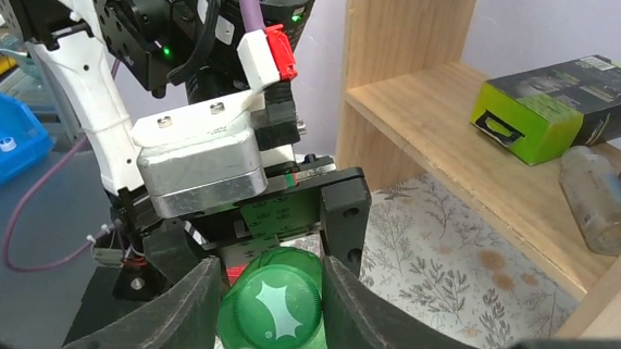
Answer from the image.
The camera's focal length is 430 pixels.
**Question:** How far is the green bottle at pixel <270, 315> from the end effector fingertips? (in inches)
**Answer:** 0.8

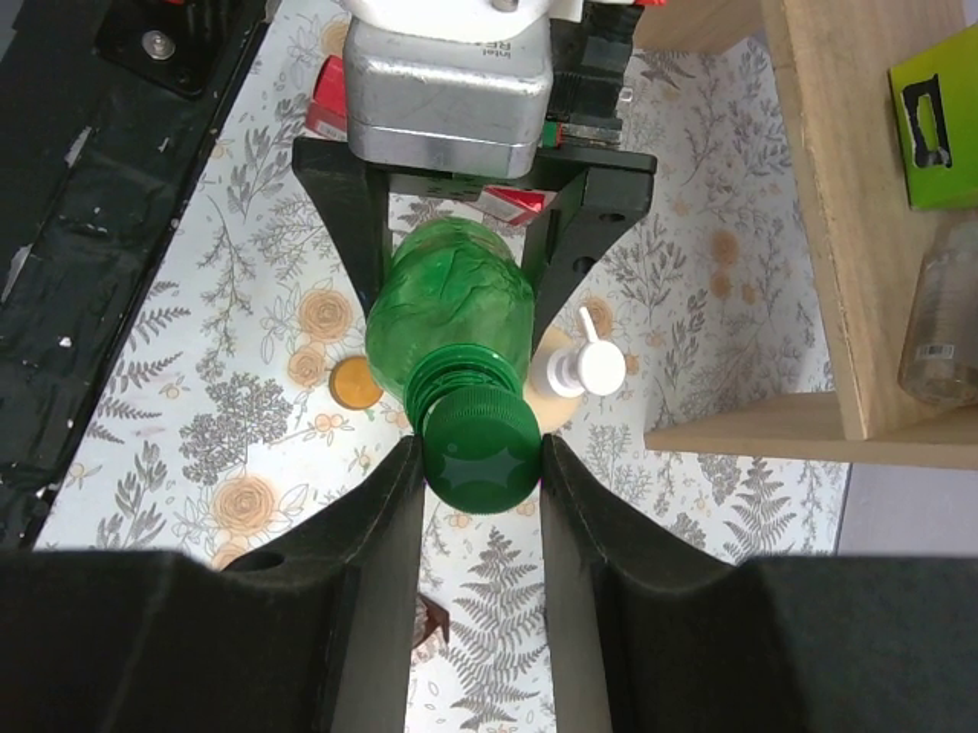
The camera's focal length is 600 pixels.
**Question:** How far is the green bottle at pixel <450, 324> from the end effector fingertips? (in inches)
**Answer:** 1.8

